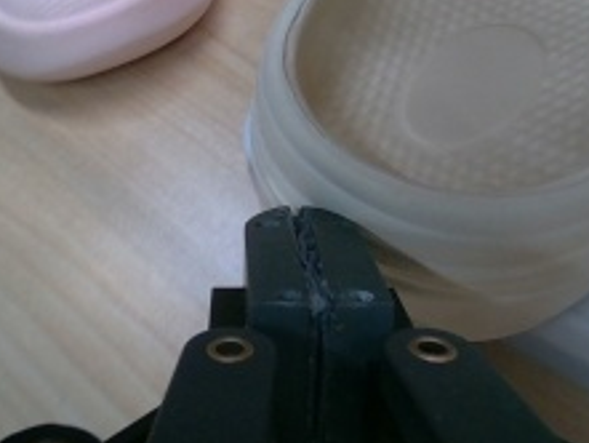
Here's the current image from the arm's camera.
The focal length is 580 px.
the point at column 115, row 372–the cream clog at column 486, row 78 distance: 11 centimetres
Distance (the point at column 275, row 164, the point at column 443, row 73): 5 centimetres
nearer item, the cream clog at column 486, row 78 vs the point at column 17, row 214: the cream clog at column 486, row 78
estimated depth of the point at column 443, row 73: 13 centimetres
